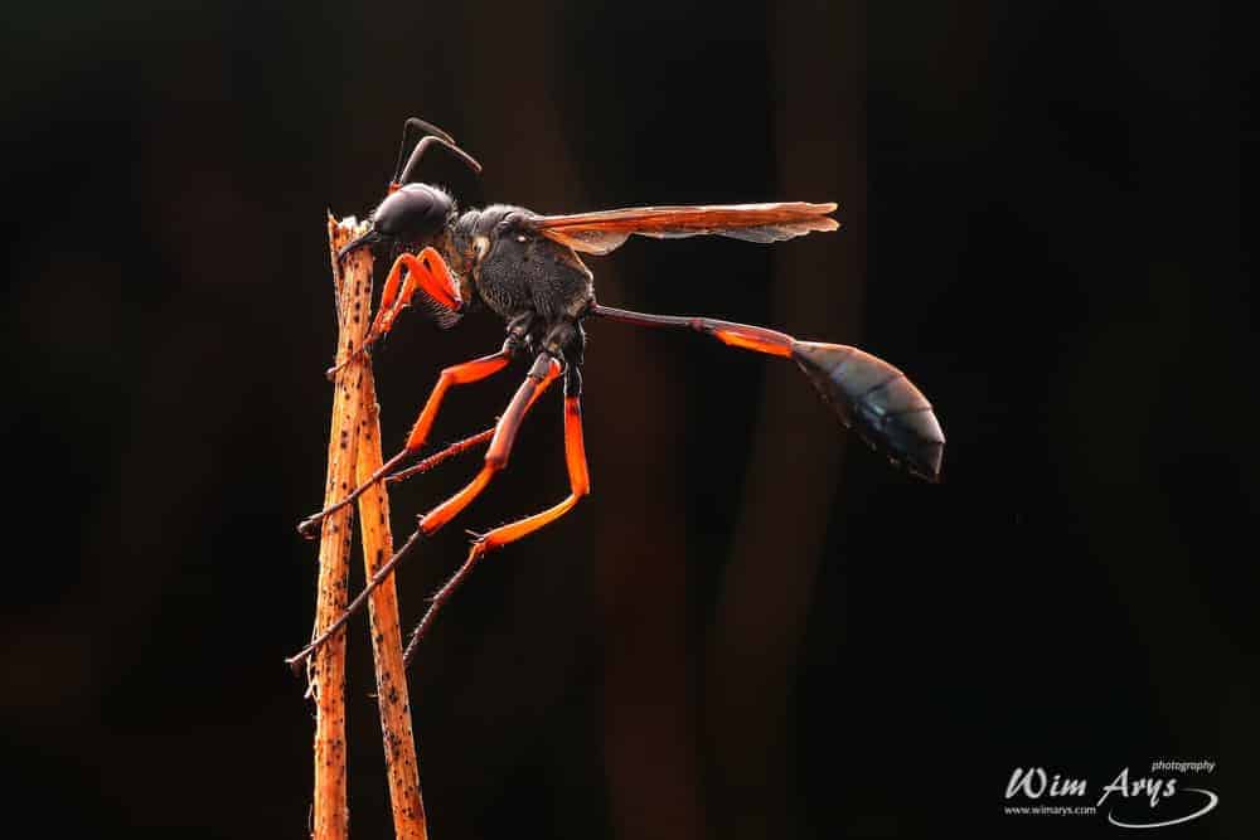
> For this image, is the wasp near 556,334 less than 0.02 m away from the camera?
No
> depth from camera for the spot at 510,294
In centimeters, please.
4.7 cm
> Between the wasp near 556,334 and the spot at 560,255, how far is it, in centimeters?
0.2 cm
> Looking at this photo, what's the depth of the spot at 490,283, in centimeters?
4.7 cm
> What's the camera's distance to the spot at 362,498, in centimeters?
4.6 cm
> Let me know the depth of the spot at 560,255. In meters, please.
0.048 m
